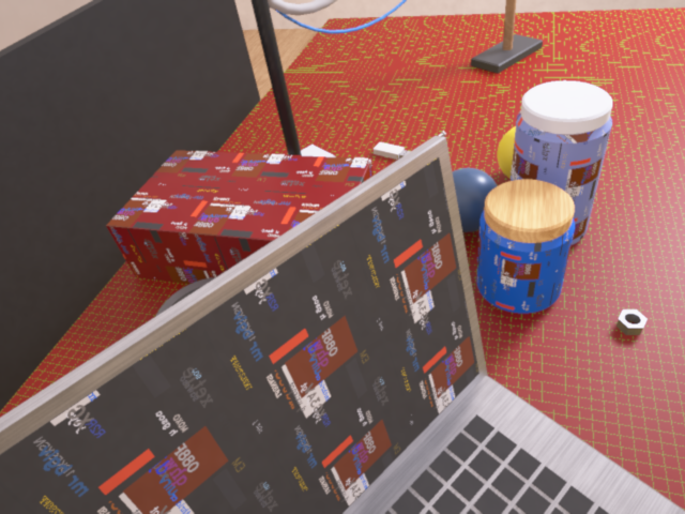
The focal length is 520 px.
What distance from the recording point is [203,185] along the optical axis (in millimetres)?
548

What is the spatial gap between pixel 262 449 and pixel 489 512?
0.160 meters

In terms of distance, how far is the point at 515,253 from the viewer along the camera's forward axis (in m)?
0.409

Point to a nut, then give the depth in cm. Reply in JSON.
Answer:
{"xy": [634, 318], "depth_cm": 43.3}

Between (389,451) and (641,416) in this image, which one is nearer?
(389,451)

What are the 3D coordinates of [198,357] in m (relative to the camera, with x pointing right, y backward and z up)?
(-0.065, -0.235, -0.045)

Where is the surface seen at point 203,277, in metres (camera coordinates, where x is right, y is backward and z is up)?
(-0.142, -0.534, -0.021)

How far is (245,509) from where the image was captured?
0.917ft

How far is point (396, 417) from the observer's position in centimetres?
34.4

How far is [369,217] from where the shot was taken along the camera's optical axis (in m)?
0.278

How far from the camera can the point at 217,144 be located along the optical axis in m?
1.152

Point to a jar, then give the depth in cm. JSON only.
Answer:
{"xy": [524, 245], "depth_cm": 40.5}

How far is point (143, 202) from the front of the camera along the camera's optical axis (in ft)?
1.771

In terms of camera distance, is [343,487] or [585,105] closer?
[343,487]

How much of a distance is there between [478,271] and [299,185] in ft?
0.647

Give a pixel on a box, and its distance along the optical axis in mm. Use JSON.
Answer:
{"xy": [224, 209], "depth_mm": 512}

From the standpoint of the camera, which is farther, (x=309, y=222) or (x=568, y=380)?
(x=568, y=380)

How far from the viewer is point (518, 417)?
376 mm

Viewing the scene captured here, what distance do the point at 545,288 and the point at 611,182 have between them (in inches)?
8.93

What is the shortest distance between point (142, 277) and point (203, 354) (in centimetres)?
36.3

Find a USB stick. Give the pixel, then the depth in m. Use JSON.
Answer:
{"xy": [390, 151], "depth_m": 0.673}
